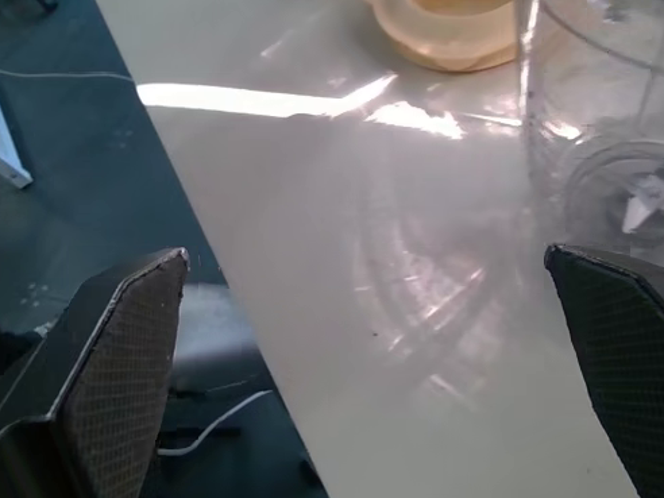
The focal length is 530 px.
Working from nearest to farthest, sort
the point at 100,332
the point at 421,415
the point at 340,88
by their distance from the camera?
the point at 100,332, the point at 421,415, the point at 340,88

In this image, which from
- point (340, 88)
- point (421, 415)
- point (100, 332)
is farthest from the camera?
point (340, 88)

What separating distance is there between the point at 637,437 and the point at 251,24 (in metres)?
0.406

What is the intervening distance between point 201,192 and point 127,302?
0.283 meters

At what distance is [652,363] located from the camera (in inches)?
2.82

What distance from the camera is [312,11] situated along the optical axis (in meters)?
0.398

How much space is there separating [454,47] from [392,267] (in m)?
0.142

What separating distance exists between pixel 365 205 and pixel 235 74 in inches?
6.36

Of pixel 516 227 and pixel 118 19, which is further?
pixel 118 19

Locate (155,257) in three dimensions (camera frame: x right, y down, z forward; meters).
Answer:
(-0.030, 0.001, 0.091)

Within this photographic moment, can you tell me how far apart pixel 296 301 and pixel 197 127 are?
162 mm

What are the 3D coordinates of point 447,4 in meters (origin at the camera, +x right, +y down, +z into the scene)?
(0.076, -0.160, 0.345)

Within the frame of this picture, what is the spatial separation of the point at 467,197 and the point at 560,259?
20.0 cm

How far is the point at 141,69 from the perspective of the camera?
16.77 inches

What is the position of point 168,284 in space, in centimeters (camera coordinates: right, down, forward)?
(-2.8, 0.6, 9.0)

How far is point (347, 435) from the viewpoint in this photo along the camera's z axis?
0.252 metres

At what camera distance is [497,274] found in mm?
268

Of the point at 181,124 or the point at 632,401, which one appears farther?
the point at 181,124

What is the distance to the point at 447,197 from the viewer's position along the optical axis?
11.64 inches

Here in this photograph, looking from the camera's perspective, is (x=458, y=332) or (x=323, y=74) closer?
(x=458, y=332)

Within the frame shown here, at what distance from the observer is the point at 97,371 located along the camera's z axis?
6.4 cm

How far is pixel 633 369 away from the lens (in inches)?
2.99

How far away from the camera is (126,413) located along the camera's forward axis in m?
0.071
